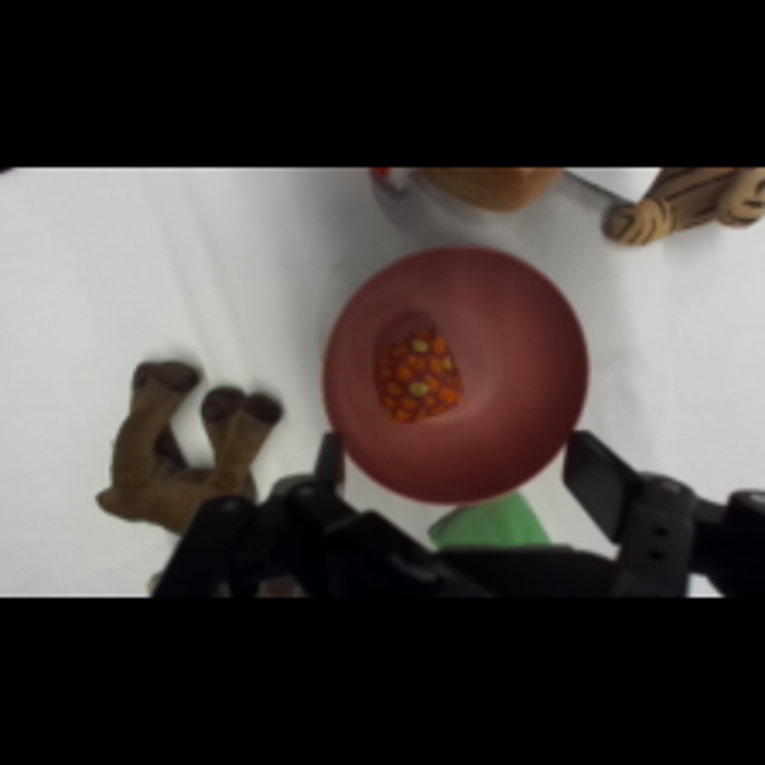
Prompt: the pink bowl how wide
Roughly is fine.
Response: Around 175 mm.

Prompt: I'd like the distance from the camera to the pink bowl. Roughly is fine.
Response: Around 314 mm.

